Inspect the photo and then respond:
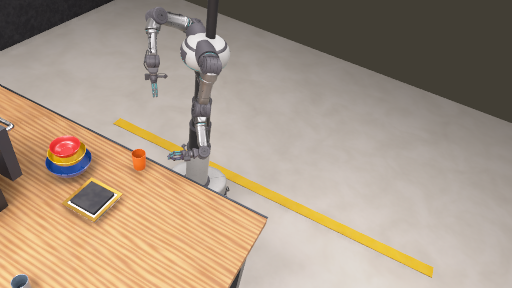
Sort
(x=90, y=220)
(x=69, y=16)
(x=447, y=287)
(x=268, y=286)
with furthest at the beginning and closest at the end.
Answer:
(x=69, y=16) → (x=447, y=287) → (x=268, y=286) → (x=90, y=220)

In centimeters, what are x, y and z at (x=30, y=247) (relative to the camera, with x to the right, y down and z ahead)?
(-90.6, 41.6, 153.1)

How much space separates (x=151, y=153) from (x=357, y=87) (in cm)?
246.4

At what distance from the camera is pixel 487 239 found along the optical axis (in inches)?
119.33

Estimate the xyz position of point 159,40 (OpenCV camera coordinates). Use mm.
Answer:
(-1121, -1202, 4422)

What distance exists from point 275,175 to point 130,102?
1534mm

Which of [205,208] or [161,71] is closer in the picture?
[205,208]

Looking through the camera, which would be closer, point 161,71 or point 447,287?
point 447,287

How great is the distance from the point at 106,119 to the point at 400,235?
2626mm

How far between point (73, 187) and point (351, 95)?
10.450 feet

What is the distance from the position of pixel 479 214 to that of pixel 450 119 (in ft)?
4.31

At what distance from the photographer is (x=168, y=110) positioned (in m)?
3.56

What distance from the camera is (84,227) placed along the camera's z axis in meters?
1.63

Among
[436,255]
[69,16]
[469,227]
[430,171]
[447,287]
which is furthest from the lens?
[69,16]

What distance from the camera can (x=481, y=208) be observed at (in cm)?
326.8

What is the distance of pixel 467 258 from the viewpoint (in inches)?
112.92

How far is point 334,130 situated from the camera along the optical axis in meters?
3.72

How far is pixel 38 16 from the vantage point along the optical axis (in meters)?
4.04

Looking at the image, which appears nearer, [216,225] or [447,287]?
[216,225]

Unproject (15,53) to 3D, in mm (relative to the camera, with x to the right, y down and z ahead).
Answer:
(-2416, -909, 3825)

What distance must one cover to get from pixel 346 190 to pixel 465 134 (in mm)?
1746

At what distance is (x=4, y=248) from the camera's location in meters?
1.51

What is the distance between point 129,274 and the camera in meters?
1.51
